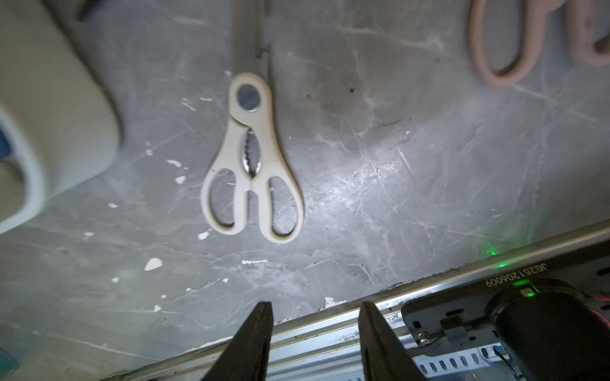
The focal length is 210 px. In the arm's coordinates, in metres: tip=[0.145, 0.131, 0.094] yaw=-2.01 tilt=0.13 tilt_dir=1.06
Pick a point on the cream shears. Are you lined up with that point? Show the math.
Cream shears: pixel (253, 165)
Going straight down, the gripper lands at: (325, 202)
Gap right in the picture ≈ -0.061 m
Gap up in the picture ≈ 0.028 m
Picture right, in the arm's axes = (cos(yaw), sin(yaw)) = (cos(-2.01), sin(-2.01)) = (-0.425, -0.905)
Picture up, in the arm's axes = (-sin(yaw), cos(yaw)) = (0.905, -0.425)
Move = gap right · picture right + gap up · picture up = -0.061 · (-0.425, -0.905) + 0.028 · (0.905, -0.425) = (0.051, 0.043) m
Target = tip + move = (0.145, 0.131) + (0.051, 0.043) = (0.196, 0.174) m
Length of the move = √(0.051² + 0.043²) = 0.067 m
Lined up (within 0.02 m)? 0.067 ≥ 0.02, so no
